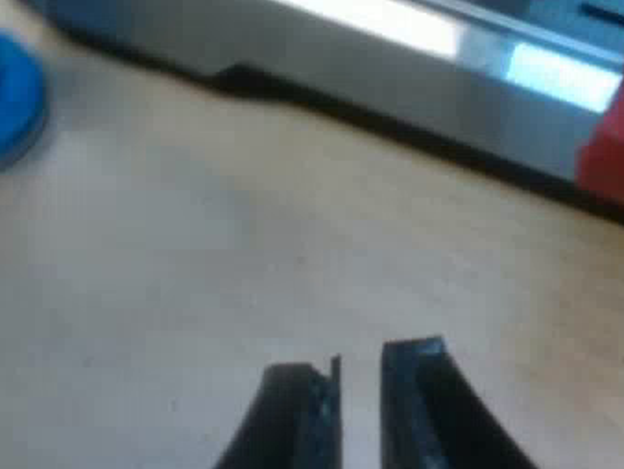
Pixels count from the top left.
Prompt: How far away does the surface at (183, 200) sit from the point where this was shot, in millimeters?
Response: 340 millimeters or so.

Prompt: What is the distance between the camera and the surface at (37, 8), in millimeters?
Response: I'd estimate 353 millimeters.

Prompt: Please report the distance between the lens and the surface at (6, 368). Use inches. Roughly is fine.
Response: It's about 12 inches away.

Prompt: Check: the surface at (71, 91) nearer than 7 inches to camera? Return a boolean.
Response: false

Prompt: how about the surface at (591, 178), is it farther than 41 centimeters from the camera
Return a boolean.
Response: false

